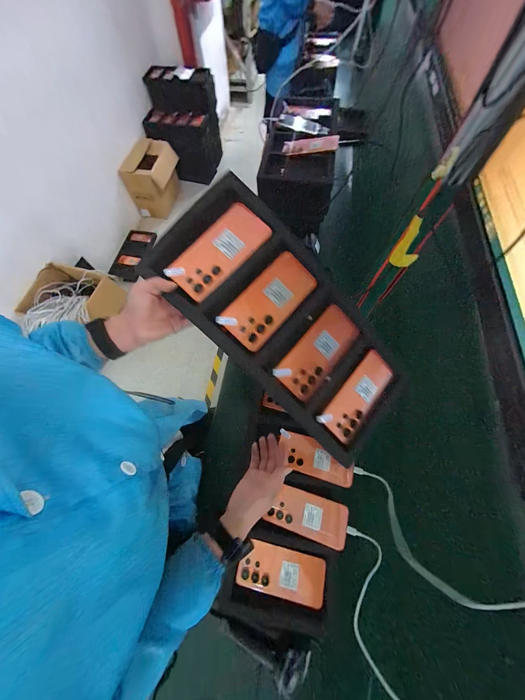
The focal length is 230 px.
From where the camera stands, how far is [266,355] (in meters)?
0.379

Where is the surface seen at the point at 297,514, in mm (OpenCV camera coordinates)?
(76, 352, 494)

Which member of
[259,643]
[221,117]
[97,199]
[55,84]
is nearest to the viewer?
[259,643]

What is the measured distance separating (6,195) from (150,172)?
868mm

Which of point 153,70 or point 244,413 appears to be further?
point 153,70

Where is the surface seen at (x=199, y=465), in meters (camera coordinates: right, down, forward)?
(-0.147, 0.268, 0.537)

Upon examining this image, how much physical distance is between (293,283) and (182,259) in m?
0.183

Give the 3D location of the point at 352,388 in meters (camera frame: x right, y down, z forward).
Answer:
(0.161, 0.069, 0.414)

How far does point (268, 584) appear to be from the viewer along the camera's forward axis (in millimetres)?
450

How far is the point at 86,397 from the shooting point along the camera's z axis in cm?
26.3

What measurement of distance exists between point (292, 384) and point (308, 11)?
2.122 metres

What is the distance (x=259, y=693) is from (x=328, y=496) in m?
0.402

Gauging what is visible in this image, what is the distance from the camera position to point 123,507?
246 millimetres

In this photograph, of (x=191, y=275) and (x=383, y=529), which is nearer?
(x=191, y=275)

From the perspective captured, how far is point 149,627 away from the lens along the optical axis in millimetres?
272

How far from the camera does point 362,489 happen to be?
1.571ft

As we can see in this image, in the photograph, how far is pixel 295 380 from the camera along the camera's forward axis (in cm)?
38.5

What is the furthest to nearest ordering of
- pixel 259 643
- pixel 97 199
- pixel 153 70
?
1. pixel 153 70
2. pixel 97 199
3. pixel 259 643

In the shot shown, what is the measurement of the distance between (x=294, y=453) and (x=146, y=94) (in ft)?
9.116

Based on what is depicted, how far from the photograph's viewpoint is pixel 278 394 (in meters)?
0.580

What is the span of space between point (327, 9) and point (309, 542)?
2.417 meters

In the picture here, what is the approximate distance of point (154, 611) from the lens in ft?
0.926

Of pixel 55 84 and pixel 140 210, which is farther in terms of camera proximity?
pixel 140 210
